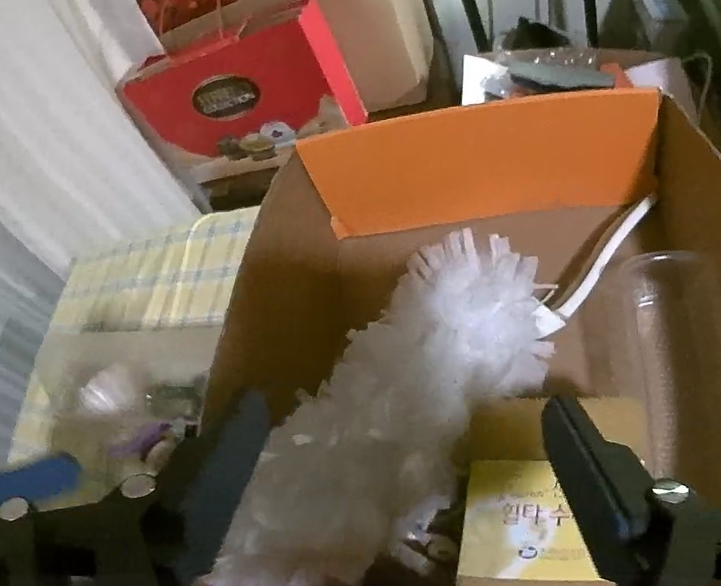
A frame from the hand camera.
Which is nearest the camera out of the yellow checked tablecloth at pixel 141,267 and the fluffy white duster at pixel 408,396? The fluffy white duster is closest.
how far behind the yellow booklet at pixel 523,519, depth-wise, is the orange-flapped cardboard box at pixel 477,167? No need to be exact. The orange-flapped cardboard box at pixel 477,167 is farther by 12 cm.
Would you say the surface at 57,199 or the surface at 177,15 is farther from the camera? My answer is the surface at 177,15.
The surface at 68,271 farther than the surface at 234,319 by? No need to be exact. Looks like 28 cm.
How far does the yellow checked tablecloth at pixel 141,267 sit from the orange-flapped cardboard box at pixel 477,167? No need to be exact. roughly 33 cm
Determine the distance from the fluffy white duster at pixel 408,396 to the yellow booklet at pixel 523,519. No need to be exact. They're about 7 cm apart.
